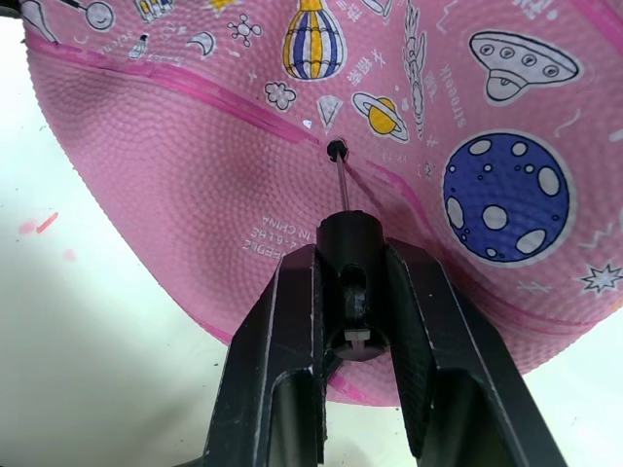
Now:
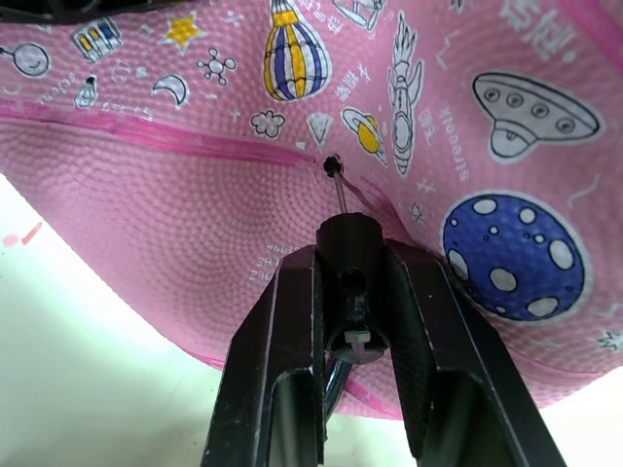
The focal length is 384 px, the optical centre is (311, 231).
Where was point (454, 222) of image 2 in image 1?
moved
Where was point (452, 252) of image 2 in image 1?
moved
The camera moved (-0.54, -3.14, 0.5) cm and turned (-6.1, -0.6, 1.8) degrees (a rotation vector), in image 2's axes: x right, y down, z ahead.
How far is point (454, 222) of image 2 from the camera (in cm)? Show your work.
In image 1: it moved, so can't triangulate
Depth by eye ≈ 7.2 cm
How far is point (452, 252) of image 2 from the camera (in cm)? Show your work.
In image 1: it moved, so can't triangulate
Depth by eye ≈ 7.5 cm
